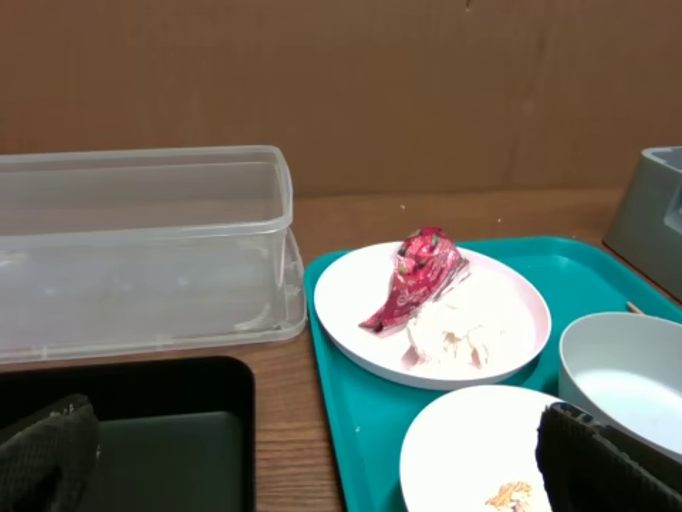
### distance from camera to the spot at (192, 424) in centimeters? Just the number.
28.8

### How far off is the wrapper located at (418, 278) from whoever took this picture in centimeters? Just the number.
39.9

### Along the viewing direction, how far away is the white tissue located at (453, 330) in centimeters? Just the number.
36.3

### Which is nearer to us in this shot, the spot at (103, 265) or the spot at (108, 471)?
spot at (108, 471)

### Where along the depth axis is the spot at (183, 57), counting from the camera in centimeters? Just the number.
50.9

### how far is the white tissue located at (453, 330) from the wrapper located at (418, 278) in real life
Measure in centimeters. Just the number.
5.7

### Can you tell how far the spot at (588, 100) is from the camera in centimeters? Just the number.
60.0

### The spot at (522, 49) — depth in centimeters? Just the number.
55.7

